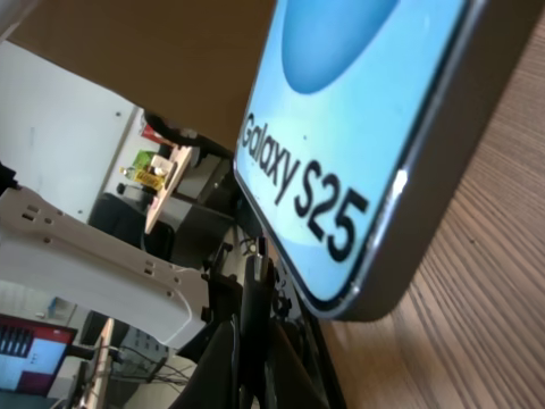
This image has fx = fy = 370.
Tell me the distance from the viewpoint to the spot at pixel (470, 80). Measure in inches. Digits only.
1.4

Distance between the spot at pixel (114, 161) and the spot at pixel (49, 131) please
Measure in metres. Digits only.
0.477

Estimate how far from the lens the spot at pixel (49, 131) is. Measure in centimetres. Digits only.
249.9

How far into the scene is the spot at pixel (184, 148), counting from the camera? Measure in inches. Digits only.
86.2

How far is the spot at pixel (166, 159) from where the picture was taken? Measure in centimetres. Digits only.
244.1

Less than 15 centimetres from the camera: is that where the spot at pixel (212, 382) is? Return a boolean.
True

